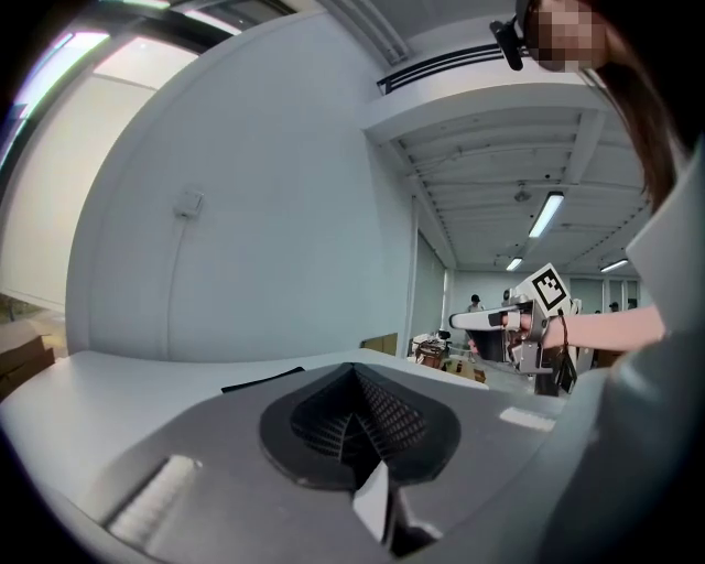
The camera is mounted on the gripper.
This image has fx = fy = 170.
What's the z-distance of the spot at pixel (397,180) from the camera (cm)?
approx. 162cm
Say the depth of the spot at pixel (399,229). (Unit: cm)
approx. 164cm
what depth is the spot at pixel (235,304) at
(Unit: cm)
approx. 54cm
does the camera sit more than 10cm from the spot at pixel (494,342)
yes
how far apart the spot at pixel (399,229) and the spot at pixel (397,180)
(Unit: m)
approx. 0.58m
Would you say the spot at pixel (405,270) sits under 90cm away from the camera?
no
